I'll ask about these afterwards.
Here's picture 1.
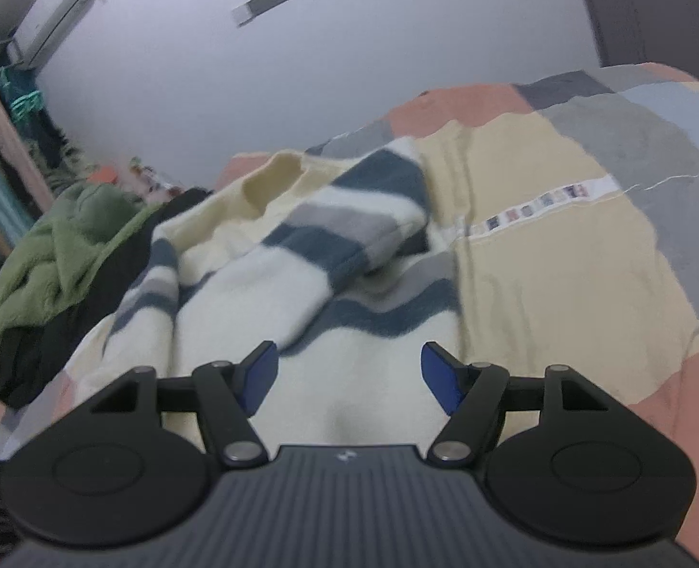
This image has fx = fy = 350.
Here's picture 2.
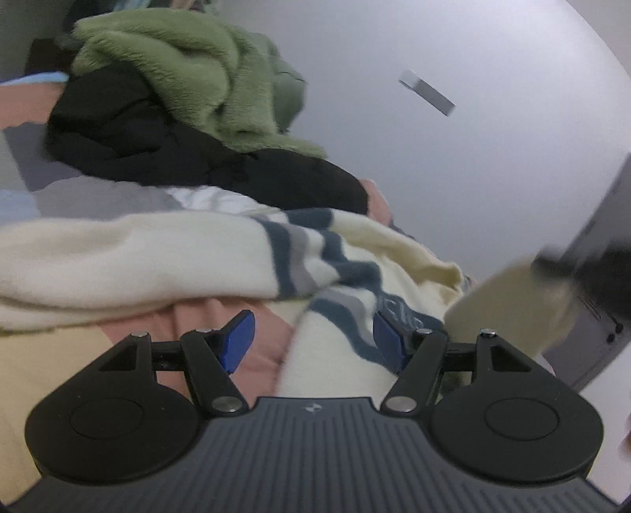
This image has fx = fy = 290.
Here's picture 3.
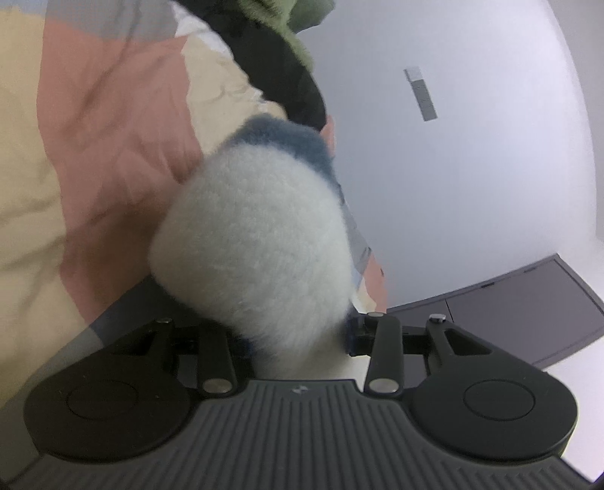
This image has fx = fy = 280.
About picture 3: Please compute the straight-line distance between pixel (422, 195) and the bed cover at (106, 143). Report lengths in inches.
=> around 67 in
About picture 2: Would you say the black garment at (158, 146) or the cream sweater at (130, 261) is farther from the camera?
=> the black garment
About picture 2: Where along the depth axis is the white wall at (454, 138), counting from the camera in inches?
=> around 57 in
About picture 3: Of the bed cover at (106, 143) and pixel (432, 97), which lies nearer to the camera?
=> the bed cover at (106, 143)
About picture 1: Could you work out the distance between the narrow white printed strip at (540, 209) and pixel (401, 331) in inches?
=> around 7 in
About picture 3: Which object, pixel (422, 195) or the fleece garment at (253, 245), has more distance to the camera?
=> pixel (422, 195)
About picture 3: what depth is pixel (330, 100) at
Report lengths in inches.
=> around 60 in
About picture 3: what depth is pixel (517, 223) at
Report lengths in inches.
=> around 57 in
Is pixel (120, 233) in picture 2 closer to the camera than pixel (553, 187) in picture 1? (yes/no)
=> yes
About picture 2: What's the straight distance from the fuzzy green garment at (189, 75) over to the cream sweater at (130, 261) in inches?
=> around 13 in
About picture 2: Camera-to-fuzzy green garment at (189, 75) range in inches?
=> around 14 in
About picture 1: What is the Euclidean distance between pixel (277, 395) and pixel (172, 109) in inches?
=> around 72 in
